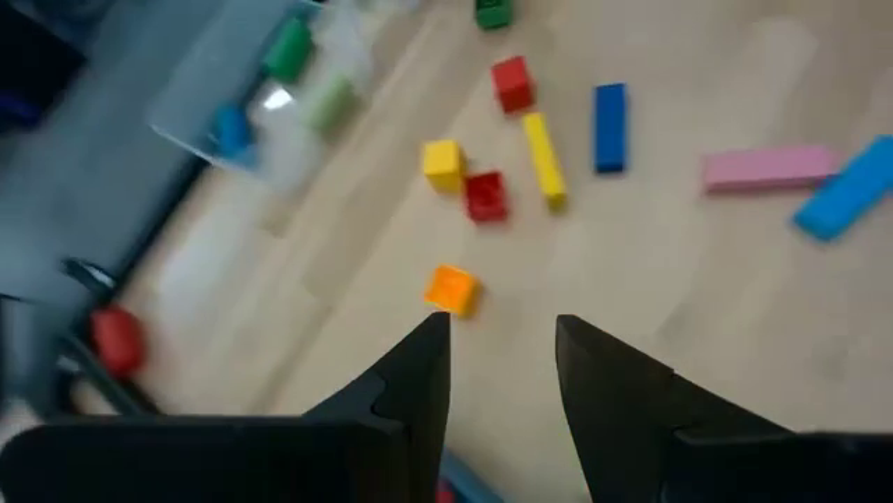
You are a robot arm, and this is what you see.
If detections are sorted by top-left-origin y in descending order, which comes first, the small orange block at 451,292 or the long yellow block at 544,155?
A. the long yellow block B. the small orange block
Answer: B. the small orange block
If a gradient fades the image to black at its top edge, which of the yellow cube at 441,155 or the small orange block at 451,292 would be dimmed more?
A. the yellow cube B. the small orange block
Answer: A. the yellow cube
